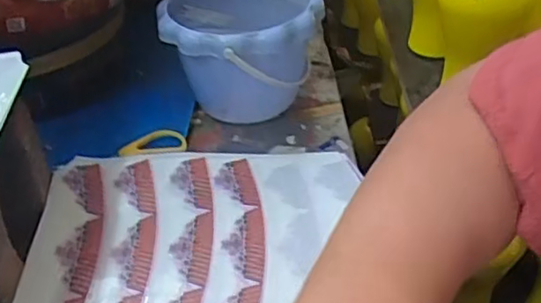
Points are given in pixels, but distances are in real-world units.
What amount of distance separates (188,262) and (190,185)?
9.1 cm

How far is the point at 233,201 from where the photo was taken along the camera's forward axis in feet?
1.804

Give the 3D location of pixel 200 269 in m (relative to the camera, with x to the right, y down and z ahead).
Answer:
(-0.054, 0.091, 0.490)

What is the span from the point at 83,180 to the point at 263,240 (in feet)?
0.586

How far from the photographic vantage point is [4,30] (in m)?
0.524

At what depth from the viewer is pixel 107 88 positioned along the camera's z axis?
0.663 metres

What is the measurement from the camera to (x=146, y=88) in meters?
0.673

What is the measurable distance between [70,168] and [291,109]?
0.226 metres

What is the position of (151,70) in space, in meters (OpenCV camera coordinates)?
(-0.132, -0.090, 0.699)

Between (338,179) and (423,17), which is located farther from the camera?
(423,17)

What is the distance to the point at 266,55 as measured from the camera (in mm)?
560

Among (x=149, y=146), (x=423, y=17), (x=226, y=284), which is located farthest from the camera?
(x=423, y=17)

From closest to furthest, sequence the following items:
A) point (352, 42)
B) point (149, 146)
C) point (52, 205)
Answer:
1. point (52, 205)
2. point (149, 146)
3. point (352, 42)

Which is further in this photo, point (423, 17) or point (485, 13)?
point (423, 17)

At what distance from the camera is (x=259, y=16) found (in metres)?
0.676

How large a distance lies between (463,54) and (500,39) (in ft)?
0.138

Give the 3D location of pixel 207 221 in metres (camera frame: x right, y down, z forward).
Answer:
(-0.053, 0.059, 0.534)

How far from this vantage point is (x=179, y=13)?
2.112ft

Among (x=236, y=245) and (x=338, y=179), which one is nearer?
(x=236, y=245)

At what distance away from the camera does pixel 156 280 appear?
48.5cm

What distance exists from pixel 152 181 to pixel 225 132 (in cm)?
10.6

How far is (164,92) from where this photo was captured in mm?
660

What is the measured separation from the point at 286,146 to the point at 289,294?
0.597 ft
